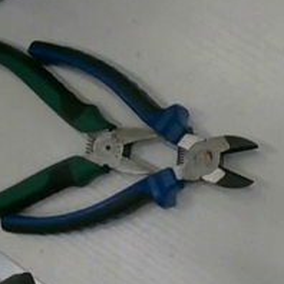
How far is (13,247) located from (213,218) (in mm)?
122

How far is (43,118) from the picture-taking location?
13.57 inches

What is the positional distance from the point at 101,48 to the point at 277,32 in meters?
0.102

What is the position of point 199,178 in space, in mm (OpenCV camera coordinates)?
(31, 19, 294)

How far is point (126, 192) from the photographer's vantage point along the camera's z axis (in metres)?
0.302

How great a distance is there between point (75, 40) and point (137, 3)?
43 millimetres

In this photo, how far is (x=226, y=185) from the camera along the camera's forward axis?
0.949 feet

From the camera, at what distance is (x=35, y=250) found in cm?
33.4

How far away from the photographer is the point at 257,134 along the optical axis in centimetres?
30.1

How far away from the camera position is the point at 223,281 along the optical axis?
29.4 centimetres

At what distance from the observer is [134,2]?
1.106 ft

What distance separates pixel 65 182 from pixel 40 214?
0.028m

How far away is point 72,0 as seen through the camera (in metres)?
0.351

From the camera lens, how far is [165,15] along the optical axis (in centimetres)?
32.9

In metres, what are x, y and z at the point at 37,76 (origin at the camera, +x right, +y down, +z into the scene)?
(-0.058, -0.036, 0.333)

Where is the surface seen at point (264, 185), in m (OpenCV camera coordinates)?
(0.065, 0.023, 0.295)

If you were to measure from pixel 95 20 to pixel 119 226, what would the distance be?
0.397 ft

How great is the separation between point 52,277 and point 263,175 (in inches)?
5.32
